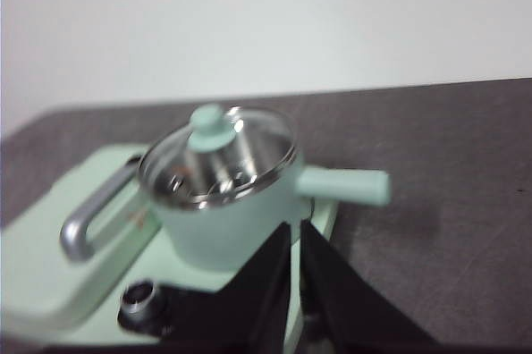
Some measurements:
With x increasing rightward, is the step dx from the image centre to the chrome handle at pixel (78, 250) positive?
no
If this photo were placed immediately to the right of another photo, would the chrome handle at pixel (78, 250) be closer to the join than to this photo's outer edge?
yes
